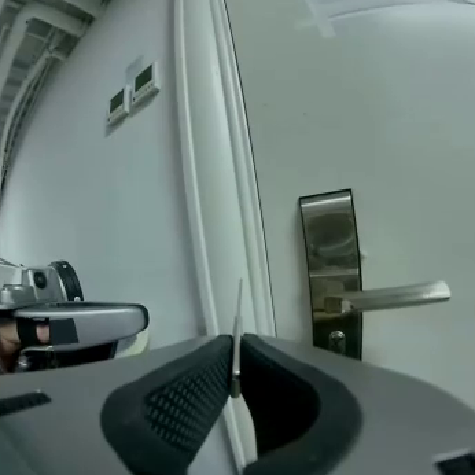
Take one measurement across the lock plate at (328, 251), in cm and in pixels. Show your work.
Physical size ≈ 7.1 cm
Opposite edges: (307, 278), (362, 273)
Size in the image = √((362 − 307)² + (278 − 273)²) = 55 px
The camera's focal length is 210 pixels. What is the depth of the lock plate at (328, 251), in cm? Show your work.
Distance from the camera = focal length × physical size / size in the image = 210 × 7.1 / 55 = 27.1 cm
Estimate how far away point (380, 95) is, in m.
0.211
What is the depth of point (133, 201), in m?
0.434
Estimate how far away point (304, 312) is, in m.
0.283
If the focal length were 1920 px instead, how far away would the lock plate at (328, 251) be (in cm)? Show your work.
Distance from the camera = focal length × physical size / size in the image = 1920 × 7.1 / 55 = 247.9 cm
